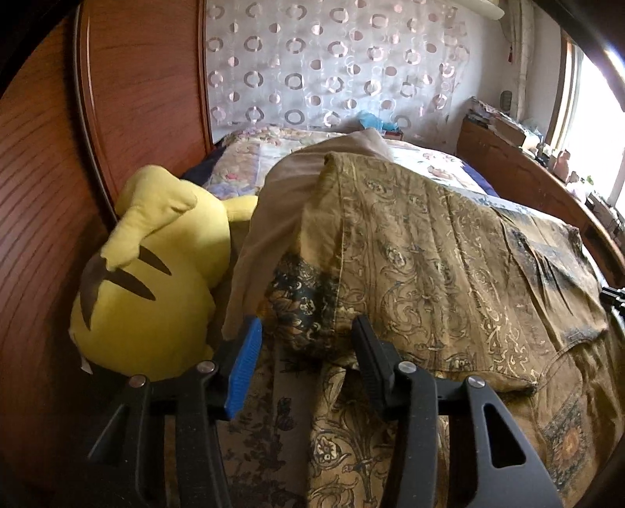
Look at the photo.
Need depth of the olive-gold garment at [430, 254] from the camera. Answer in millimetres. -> 157 mm
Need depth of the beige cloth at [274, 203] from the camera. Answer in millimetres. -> 192 mm
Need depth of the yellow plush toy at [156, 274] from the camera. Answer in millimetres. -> 287 mm
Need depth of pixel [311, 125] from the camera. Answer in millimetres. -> 1719 mm
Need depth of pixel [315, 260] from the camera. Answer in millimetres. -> 140 mm
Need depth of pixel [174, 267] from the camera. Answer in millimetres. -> 320 mm
